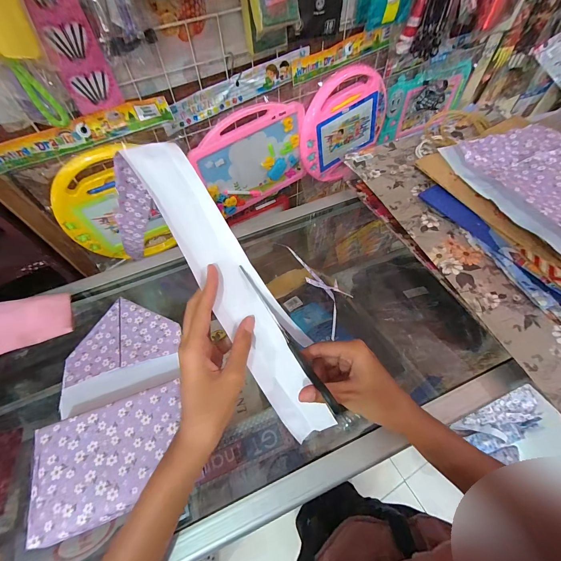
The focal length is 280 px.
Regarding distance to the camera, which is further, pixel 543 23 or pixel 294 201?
pixel 543 23

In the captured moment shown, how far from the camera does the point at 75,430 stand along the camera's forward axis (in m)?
0.292

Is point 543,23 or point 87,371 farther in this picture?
point 543,23

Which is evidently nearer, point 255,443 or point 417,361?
point 255,443

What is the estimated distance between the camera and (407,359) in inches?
19.23

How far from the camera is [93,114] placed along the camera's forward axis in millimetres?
483

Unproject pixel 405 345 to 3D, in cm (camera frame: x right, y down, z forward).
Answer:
(22.1, 11.6, 50.2)

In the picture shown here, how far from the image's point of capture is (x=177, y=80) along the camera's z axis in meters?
0.527

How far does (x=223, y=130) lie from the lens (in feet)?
1.995

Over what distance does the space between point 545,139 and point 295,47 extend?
1.595 feet

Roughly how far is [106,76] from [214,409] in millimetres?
537

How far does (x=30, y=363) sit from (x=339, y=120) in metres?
1.038

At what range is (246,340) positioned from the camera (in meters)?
0.266

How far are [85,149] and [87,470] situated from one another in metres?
0.520

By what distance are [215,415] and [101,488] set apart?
14.2 centimetres

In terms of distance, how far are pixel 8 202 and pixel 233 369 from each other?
58.6 cm

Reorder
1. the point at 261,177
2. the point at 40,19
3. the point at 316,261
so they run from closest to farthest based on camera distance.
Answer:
the point at 40,19 → the point at 261,177 → the point at 316,261

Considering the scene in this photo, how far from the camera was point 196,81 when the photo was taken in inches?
21.20

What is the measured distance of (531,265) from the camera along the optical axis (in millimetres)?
365

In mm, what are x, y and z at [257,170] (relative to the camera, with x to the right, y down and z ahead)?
(-60, -284, 733)

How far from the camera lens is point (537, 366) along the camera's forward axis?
0.317 meters

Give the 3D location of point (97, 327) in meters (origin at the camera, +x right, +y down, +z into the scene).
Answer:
(-0.257, 0.066, 0.399)

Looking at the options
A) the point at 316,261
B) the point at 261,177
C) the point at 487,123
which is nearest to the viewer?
the point at 487,123
